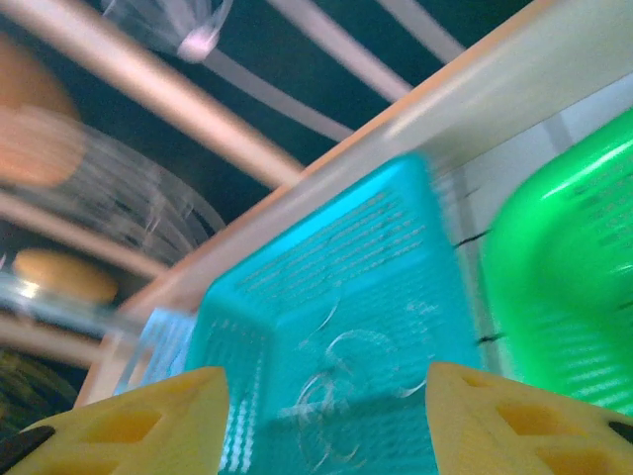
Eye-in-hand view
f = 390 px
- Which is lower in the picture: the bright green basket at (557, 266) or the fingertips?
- In the picture, the fingertips appear lower than the bright green basket at (557, 266).
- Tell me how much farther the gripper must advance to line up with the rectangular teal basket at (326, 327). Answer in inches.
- 11.9in forward.
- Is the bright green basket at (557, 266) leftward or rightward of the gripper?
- My answer: right.
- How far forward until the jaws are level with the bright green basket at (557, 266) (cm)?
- Roughly 14.7cm ahead of the tips.
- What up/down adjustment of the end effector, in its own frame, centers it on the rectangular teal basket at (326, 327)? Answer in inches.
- Shift 8.9in down.
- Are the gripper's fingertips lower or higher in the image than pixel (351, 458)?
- The gripper's fingertips are higher in the image.
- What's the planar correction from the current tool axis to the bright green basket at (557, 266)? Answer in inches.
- Move 5.9in right and 2.1in down.
